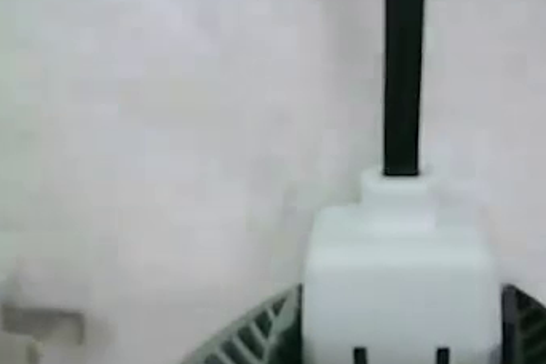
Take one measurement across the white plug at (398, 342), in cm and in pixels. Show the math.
True size ≈ 2.8 cm
Edges: (304, 342), (500, 342)
Size in pixels = 500 − 304 = 196 px
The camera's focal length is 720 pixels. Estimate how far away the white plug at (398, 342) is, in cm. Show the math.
Depth = focal length × true size / size in pixels = 720 × 2.8 / 196 = 10.3 cm
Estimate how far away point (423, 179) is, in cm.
10.3
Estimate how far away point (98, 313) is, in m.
0.13
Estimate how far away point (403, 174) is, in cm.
10.4
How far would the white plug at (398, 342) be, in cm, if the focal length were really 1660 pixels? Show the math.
Depth = focal length × true size / size in pixels = 1660 × 2.8 / 196 = 23.7 cm
